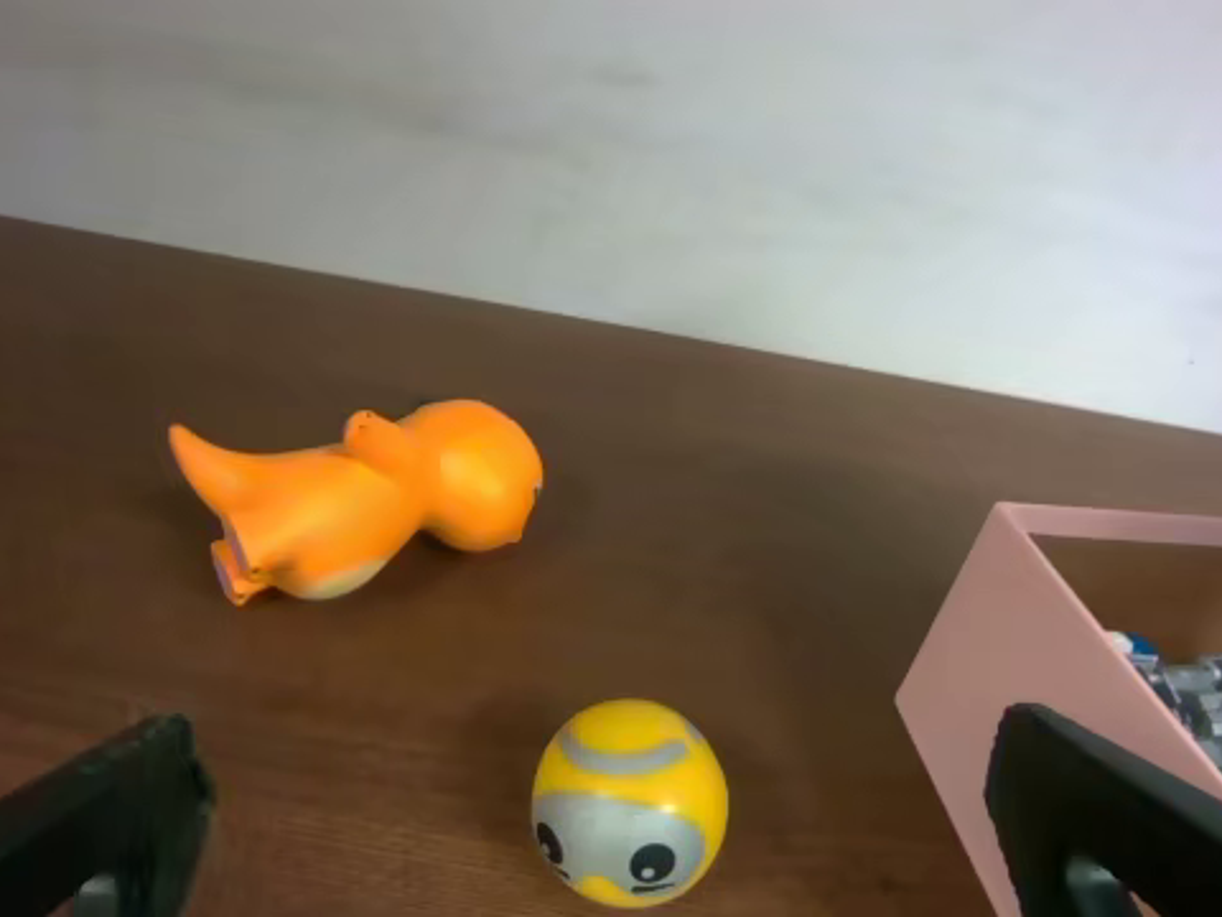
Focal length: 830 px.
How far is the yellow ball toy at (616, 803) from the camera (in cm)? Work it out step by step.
Physical size ~ 5.7 cm
Opposite edges: (533, 803), (726, 803)
Size in the image = 726 - 533 = 193 px
Depth = focal length * physical size / size in the image = 830 * 5.7 / 193 = 24.5 cm
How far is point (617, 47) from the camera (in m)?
0.534
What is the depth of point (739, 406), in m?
0.545
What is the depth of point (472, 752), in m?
0.286
